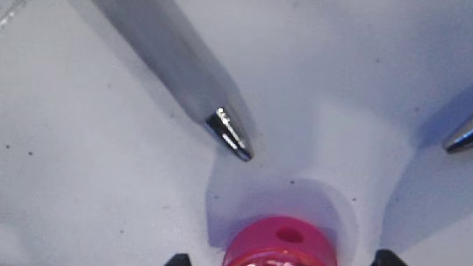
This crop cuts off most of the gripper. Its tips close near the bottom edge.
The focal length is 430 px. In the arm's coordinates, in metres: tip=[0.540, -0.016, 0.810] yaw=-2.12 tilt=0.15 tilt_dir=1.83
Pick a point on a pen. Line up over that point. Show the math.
Pen: at (132, 8)
Spot straight below the gripper: (278, 263)
Error right in the image ≈ -0.034 m
Error up in the image ≈ 0.066 m
Image right, in the arm's axes = (cos(yaw), sin(yaw)) = (cos(-2.12), sin(-2.12)) = (-0.522, -0.853)
Image up, in the arm's axes = (-sin(yaw), cos(yaw)) = (0.853, -0.522)
Move = error right × image right + error up × image up = -0.034 × (-0.522, -0.853) + 0.066 × (0.853, -0.522) = (0.074, -0.005) m
New position = tip + move = (0.540, -0.016) + (0.074, -0.005) = (0.614, -0.021) m
Distance to move = √(0.074² + (-0.005)²) = 0.074 m
Lined up to begin with (within 0.02 m)? 0.074 ≥ 0.02, so no
